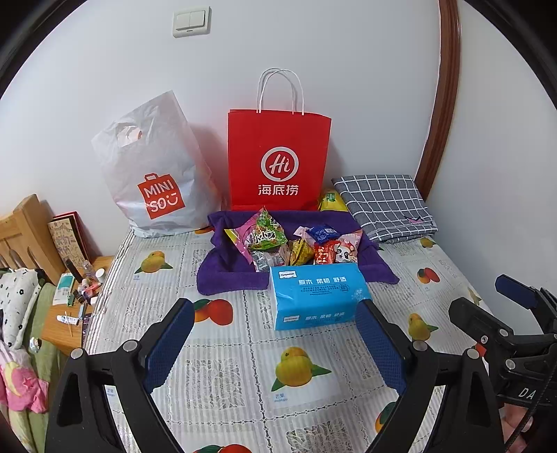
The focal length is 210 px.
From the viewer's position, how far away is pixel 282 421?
199 millimetres

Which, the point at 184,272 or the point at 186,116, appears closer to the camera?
the point at 184,272

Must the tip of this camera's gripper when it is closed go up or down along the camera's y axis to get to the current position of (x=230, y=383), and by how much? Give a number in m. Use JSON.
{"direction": "down", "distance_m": 0.155}

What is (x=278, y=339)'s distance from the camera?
301 mm

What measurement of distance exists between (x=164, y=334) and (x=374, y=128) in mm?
693

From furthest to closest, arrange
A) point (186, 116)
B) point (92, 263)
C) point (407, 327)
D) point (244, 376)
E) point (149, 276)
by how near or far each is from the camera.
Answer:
point (92, 263) → point (186, 116) → point (149, 276) → point (407, 327) → point (244, 376)

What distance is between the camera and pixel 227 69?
1.225 feet

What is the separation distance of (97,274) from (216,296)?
1.415 feet

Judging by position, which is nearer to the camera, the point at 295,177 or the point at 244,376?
the point at 244,376

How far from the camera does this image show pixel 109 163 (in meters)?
0.324

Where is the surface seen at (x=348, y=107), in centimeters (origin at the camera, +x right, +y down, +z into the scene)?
(20.7, -37.4, 48.4)

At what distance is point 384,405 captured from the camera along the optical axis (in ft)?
0.681

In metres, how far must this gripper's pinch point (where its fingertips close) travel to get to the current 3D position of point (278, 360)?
0.197

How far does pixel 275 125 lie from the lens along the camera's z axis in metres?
0.399

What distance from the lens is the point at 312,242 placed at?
0.454 meters

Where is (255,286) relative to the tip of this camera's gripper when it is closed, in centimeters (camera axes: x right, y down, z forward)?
(-3.2, 4.4, 23.8)

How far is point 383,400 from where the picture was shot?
0.213m

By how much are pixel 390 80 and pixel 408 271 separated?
21.73 inches

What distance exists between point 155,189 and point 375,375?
1.746ft

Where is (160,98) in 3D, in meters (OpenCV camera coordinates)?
(-0.198, -0.250, 0.273)

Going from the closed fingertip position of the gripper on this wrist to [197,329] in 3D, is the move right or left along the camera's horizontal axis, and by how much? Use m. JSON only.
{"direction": "left", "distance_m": 0.119}

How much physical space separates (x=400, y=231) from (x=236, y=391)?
1.733 ft

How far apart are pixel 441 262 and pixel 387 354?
56.9 centimetres

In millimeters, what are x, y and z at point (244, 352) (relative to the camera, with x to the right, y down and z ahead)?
(-43, 161, 279)

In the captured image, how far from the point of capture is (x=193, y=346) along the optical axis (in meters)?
0.275

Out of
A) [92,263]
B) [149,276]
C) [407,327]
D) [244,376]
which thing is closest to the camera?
[244,376]

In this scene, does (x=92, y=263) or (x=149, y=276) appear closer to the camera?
(x=149, y=276)
